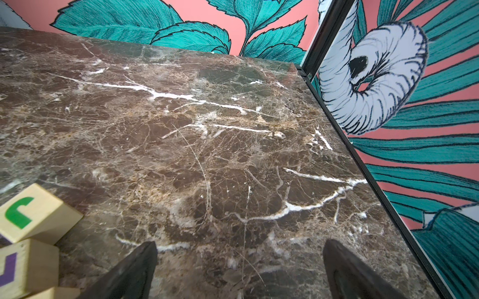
For a straight-on approach to the light-wood letter block at column 47, row 216, what lateral and vertical repositioning does the gripper need first? A rough figure will do.
Answer:
left by 13 centimetres and up by 0 centimetres
how far forward must the claw go to be level with the light-wood letter block at column 47, row 216
A rough figure will do.
Answer:
2 centimetres
